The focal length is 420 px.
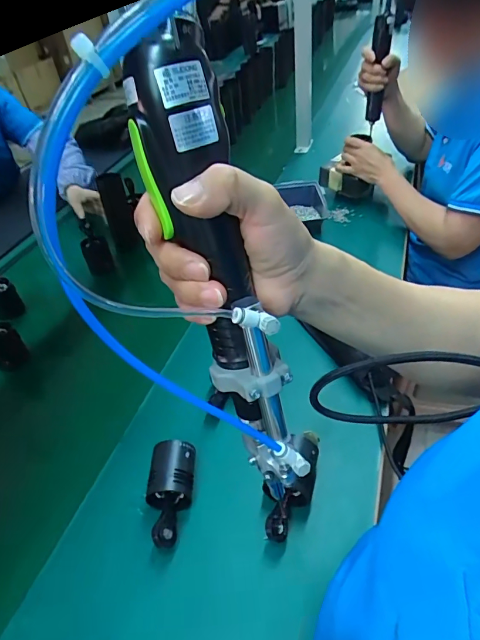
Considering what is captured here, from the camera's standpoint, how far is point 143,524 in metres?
0.507

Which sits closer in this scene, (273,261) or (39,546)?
(273,261)

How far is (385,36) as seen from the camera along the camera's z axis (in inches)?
32.38

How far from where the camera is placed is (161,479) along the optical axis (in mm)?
485

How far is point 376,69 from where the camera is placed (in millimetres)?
864

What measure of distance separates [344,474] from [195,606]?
0.780ft

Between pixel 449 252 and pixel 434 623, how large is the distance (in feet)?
2.522

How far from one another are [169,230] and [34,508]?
668 millimetres

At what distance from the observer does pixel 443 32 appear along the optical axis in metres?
0.731

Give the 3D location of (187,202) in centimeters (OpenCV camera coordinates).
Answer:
(-2.5, -5.5, 19.6)

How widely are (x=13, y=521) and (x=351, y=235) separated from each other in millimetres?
833

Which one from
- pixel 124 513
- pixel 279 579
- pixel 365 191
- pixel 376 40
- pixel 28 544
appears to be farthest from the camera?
pixel 365 191

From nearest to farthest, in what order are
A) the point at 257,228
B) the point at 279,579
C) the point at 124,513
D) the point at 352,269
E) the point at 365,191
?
the point at 257,228
the point at 352,269
the point at 279,579
the point at 124,513
the point at 365,191

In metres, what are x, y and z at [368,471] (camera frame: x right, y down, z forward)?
(0.168, 0.197, 0.548)

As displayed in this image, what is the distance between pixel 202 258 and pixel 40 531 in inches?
26.69

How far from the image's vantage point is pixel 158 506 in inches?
19.87

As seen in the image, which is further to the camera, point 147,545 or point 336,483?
point 336,483

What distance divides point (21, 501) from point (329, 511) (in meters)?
0.504

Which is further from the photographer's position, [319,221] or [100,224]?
[100,224]

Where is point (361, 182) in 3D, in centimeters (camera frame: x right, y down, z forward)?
(28.0, -31.5, 96.8)

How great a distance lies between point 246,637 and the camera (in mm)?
419

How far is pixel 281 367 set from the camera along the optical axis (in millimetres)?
248

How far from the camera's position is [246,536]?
48.6cm
